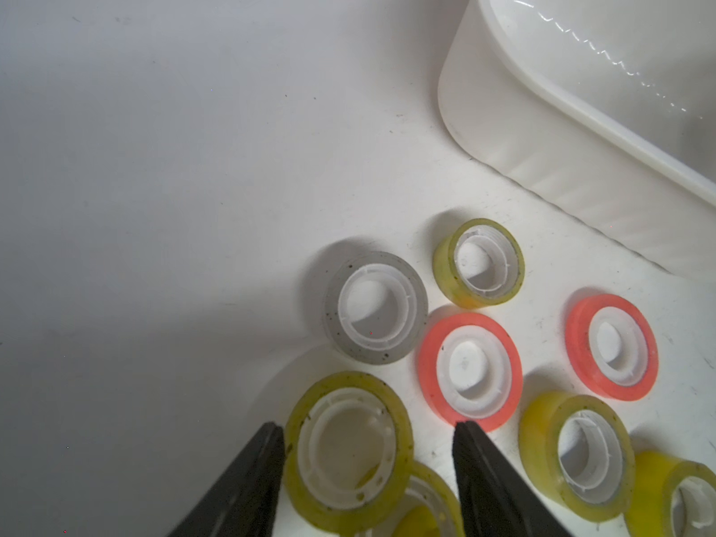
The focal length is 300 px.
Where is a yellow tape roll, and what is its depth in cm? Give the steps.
Pixel: (589, 483)
Endpoints: (520, 456), (634, 456)
Size in the image = 634 − 520 = 114 px
Physical size ≈ 5.3 cm
Depth = focal length × physical size / size in the image = 300 × 5.3 / 114 = 13.9 cm
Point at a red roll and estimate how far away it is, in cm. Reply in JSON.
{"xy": [622, 377], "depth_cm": 16.6}
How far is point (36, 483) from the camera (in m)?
0.107
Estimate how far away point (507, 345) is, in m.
0.151
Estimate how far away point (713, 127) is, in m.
0.236
